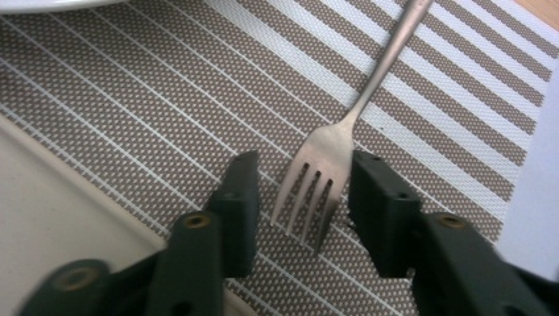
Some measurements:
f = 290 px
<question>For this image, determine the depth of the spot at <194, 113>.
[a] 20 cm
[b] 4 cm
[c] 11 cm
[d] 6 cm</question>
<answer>[c] 11 cm</answer>
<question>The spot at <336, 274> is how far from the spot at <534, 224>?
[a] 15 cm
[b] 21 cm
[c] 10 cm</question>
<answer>[c] 10 cm</answer>
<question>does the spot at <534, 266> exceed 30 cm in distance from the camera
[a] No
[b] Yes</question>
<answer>[a] No</answer>
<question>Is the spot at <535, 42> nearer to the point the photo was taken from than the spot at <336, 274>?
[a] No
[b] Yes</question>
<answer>[a] No</answer>
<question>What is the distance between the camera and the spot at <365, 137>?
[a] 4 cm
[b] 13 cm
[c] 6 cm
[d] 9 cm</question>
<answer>[b] 13 cm</answer>
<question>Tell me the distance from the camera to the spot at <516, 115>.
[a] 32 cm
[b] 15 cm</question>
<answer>[b] 15 cm</answer>
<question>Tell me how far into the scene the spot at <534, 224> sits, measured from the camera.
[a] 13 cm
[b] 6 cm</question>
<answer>[a] 13 cm</answer>
